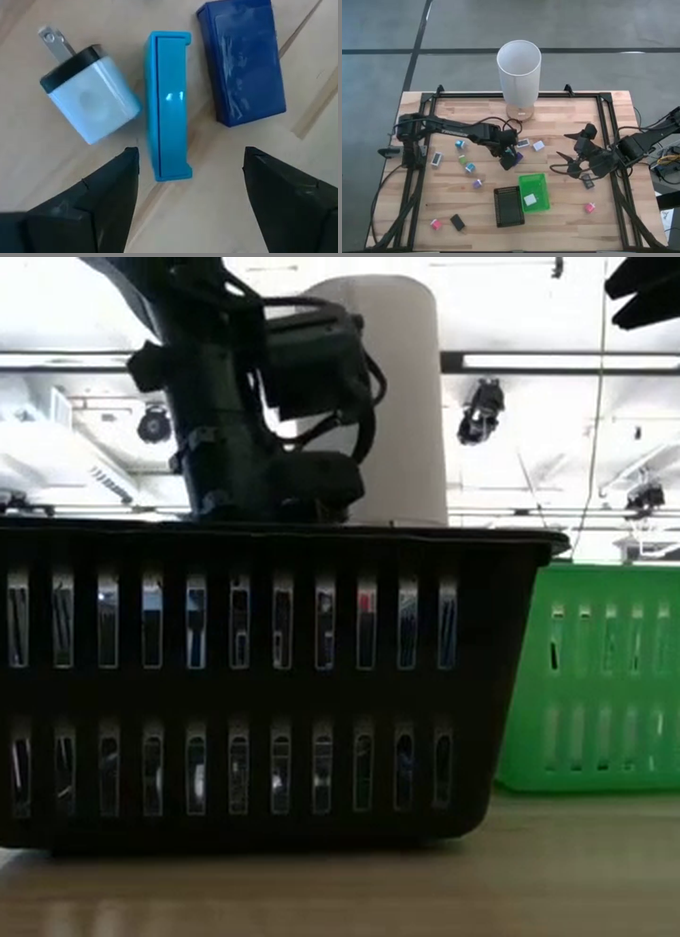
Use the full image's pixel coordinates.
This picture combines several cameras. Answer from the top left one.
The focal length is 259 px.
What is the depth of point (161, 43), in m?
0.099
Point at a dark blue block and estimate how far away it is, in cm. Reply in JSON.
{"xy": [241, 57], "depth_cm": 12.3}
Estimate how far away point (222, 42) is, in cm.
12.1
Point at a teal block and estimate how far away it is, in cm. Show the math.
Position in the image: (169, 129)
Endpoints: (168, 31), (169, 180)
Size in pixels = √((169 - 168)² + (180 - 31)²) = 149 px
Real size ≈ 6.1 cm
Depth = focal length × real size / size in pixels = 259 × 6.1 / 149 = 10.6 cm
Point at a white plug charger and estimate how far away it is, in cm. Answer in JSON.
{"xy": [89, 97], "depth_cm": 10.3}
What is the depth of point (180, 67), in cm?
10.1
